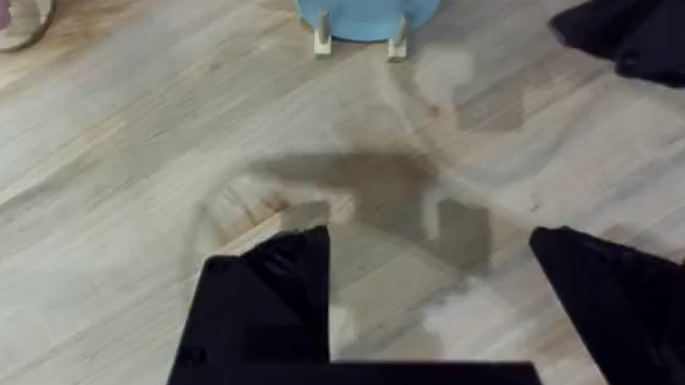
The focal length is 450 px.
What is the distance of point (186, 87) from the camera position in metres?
0.413

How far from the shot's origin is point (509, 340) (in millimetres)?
419

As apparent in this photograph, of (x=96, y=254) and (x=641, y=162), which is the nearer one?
(x=96, y=254)

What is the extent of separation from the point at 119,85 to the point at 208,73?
0.082 meters

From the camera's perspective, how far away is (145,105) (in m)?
0.411

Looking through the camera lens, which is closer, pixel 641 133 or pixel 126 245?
pixel 126 245

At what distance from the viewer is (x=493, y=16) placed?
0.429 metres

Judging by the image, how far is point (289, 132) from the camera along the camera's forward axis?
0.416 m

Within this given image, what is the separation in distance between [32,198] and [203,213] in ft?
0.514

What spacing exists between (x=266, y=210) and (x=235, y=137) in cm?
7.4

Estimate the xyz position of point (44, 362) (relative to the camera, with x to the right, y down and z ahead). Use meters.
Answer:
(-0.272, 0.155, 0.397)

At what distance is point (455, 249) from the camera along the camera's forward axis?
1.375 ft

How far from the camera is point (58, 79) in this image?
0.408m

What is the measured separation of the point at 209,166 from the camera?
41.1 cm

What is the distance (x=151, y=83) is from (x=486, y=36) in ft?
1.032

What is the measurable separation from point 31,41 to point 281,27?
22.8 centimetres

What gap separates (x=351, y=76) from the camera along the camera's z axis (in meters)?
0.421

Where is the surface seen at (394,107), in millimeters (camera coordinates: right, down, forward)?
(48, -79, 421)

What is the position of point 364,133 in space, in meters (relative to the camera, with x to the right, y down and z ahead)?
(0.020, -0.055, 0.419)

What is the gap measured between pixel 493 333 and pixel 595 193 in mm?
163
